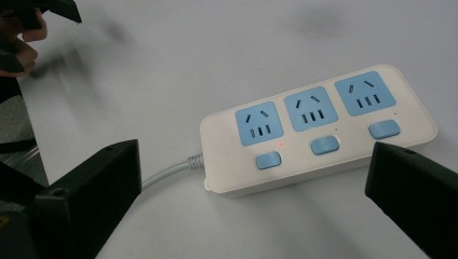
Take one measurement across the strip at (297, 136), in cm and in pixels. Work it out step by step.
Actual size ≈ 18.1 cm
Endpoints: (191, 168), (419, 101)
Apparent size = √((419 − 191)² + (168 − 101)²) = 238 px
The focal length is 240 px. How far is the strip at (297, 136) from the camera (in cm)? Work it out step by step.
Depth = focal length × actual size ÷ apparent size = 240 × 18.1 ÷ 238 = 18.3 cm
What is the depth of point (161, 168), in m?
0.230
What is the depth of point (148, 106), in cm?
27.1
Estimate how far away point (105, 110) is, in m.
0.287
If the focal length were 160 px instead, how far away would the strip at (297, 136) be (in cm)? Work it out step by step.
Depth = focal length × actual size ÷ apparent size = 160 × 18.1 ÷ 238 = 12.2 cm
